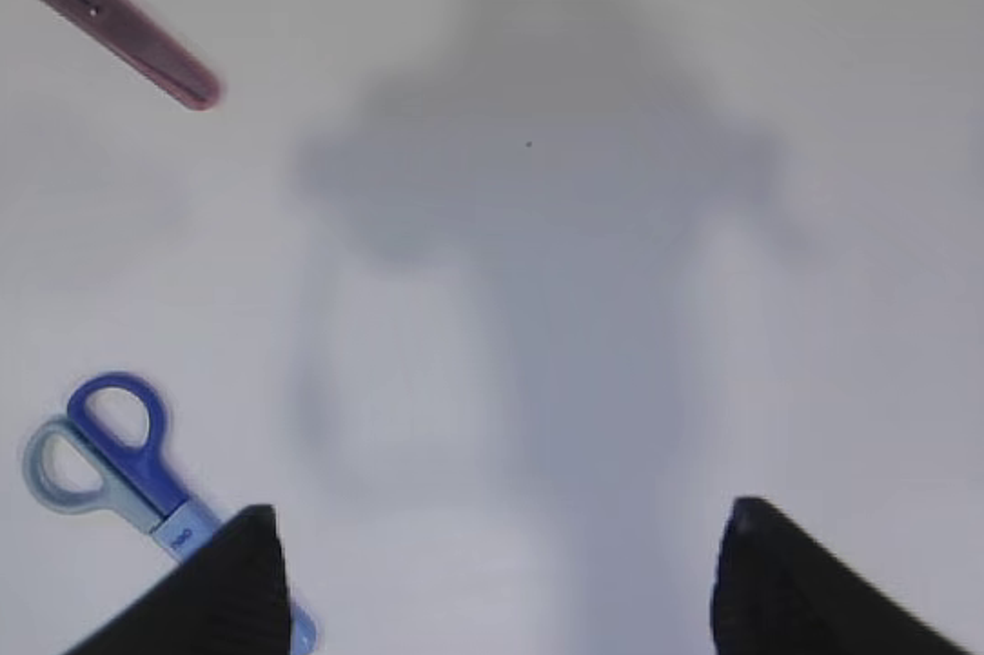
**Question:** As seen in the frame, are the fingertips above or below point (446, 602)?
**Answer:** above

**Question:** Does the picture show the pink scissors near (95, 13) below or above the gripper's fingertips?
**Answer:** above

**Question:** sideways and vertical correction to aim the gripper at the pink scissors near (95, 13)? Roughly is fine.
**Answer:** left by 14 cm, then up by 5 cm

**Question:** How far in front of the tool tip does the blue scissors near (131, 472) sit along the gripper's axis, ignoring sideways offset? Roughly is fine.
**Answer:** roughly 17 cm

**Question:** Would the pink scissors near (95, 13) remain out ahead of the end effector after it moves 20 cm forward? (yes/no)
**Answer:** yes

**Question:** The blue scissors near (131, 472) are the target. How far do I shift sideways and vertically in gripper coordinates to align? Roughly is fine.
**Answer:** left by 12 cm, then down by 10 cm

